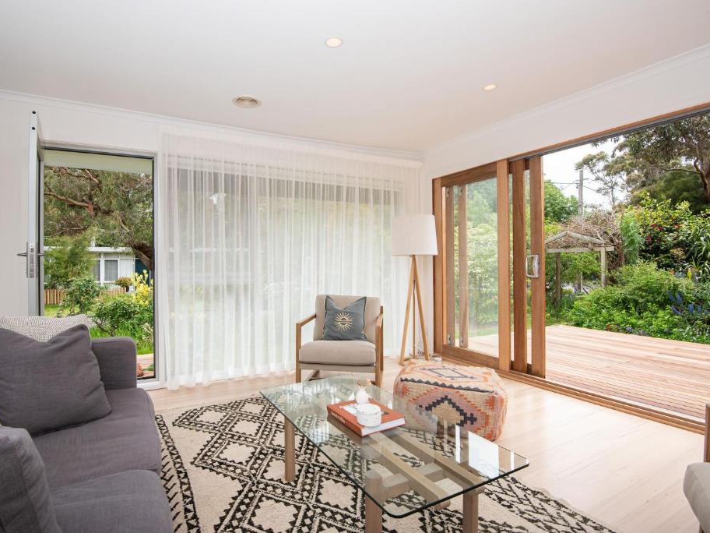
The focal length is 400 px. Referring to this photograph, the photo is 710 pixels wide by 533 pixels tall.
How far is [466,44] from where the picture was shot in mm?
2581

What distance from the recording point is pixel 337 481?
2111 mm

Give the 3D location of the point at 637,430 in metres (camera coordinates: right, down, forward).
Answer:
(1.97, 1.14, 2.85)

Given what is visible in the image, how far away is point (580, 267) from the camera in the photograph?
4.57 m

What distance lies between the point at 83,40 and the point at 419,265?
385cm

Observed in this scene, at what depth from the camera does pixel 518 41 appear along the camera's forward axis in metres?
2.56

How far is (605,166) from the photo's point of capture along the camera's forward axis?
4126 millimetres

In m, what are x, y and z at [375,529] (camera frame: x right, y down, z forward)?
(0.07, 0.93, 1.41)

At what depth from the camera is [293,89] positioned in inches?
125

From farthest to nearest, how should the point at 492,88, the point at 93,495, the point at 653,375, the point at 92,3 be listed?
1. the point at 653,375
2. the point at 492,88
3. the point at 92,3
4. the point at 93,495

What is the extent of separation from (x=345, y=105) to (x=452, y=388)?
248cm

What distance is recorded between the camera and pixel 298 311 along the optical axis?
168 inches

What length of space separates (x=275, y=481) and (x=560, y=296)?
3.90 meters

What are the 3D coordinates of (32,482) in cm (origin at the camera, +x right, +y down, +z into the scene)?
(-56, 38, 68)

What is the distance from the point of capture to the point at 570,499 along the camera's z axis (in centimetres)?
202

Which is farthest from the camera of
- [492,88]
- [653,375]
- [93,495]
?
[653,375]

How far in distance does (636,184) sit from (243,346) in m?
4.21

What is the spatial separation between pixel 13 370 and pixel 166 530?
1.05 meters

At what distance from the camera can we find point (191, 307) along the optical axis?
3758 millimetres

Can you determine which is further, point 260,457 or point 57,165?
point 57,165

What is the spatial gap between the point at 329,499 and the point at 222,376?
7.44ft

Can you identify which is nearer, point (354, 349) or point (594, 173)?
point (354, 349)

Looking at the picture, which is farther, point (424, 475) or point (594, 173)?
point (594, 173)
